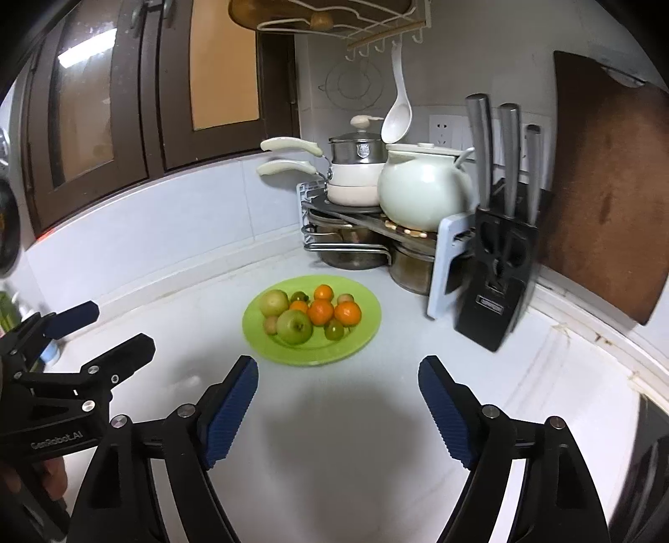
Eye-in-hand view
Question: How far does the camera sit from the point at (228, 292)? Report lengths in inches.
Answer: Around 19.7 in.

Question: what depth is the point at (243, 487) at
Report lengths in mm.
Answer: About 190 mm.

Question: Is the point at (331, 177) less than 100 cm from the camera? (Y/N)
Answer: Y

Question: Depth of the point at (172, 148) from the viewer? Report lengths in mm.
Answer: Close to 434 mm.

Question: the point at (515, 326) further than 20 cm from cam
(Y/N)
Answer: Y

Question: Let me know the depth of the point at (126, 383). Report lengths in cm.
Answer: Roughly 28.8 cm.

